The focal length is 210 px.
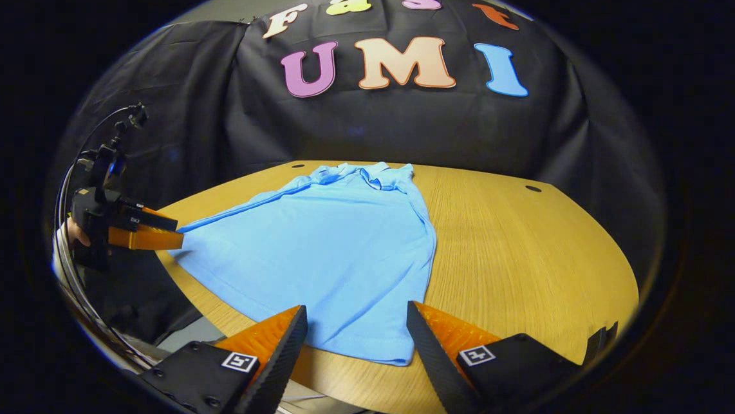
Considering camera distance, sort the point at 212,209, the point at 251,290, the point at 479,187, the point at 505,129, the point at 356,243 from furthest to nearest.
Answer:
the point at 505,129 → the point at 479,187 → the point at 212,209 → the point at 356,243 → the point at 251,290

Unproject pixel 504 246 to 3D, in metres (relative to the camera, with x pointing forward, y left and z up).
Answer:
(0.237, -0.193, -0.058)

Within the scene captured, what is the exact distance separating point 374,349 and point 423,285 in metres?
0.089

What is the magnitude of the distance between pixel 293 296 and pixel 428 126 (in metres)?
0.745

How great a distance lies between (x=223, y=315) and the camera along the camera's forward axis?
132 mm

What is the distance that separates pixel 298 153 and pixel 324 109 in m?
0.276

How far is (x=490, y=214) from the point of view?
1.097 feet

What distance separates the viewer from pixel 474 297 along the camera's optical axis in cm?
16.1

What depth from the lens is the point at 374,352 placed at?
0.112 metres

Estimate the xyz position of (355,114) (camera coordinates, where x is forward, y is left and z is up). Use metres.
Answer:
(0.751, 0.042, 0.426)

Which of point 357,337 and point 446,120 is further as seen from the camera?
point 446,120

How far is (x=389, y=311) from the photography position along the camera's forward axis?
0.153 meters

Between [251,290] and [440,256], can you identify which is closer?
[251,290]

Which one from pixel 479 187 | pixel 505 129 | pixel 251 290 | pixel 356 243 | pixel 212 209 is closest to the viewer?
pixel 251 290

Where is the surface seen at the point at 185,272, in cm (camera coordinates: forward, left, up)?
(17.7, 24.1, -9.5)

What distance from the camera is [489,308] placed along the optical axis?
14.3 centimetres

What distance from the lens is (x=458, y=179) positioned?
55.0cm

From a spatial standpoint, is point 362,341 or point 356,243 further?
point 356,243

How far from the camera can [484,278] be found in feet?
0.604

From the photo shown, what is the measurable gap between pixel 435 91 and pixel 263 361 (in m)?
0.853

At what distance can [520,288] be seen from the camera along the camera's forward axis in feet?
0.521

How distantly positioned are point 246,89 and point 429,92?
0.916 metres

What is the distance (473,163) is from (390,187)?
1.453ft
